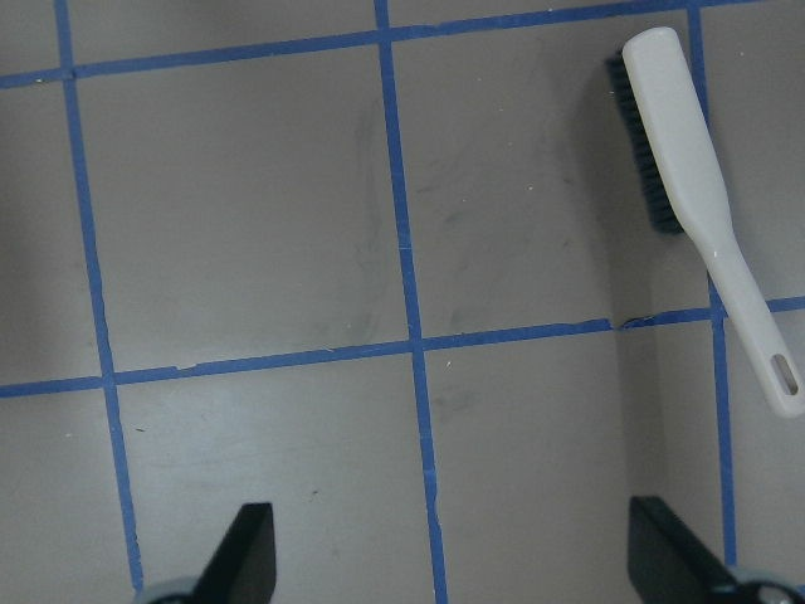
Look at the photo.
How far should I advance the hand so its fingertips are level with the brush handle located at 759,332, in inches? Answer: 8.9 inches
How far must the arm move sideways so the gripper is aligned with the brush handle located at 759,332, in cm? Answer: 22.2 centimetres to the right
